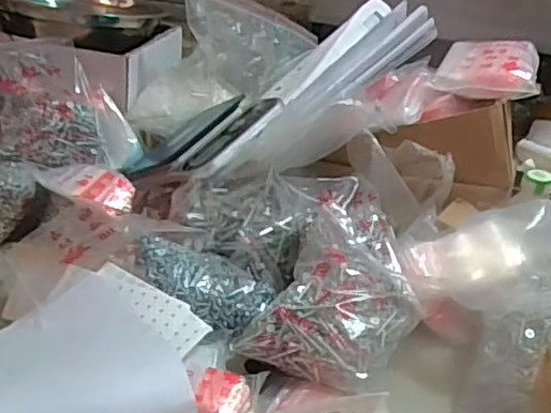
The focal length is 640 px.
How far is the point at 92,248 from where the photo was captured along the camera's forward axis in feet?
2.04

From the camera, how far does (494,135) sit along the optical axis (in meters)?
0.71

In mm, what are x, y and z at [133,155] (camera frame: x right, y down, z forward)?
(-173, -62, 809)

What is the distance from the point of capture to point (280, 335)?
541 mm

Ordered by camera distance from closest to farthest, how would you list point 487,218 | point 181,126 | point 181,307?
1. point 181,307
2. point 487,218
3. point 181,126

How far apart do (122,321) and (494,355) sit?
31.6 cm

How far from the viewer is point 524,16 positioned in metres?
0.88

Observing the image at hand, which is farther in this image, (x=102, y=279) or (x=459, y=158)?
(x=459, y=158)

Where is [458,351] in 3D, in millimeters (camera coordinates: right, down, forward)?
(181, 144, 621)

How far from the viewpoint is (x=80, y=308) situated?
0.56 meters

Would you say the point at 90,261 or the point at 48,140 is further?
the point at 48,140

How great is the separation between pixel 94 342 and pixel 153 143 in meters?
0.36

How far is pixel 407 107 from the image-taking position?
72.1 centimetres

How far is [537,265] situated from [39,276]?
47.4 centimetres

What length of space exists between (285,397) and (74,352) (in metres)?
0.17

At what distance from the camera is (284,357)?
54.0 cm

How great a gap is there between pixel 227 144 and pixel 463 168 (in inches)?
10.58

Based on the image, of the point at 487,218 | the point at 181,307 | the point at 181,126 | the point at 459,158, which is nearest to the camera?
the point at 181,307

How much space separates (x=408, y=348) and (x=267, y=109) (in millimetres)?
296

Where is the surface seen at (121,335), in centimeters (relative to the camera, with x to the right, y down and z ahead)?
(-12.7, 10.7, 53.9)

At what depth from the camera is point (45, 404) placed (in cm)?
47.6

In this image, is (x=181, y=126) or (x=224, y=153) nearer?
(x=224, y=153)

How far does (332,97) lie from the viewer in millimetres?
682
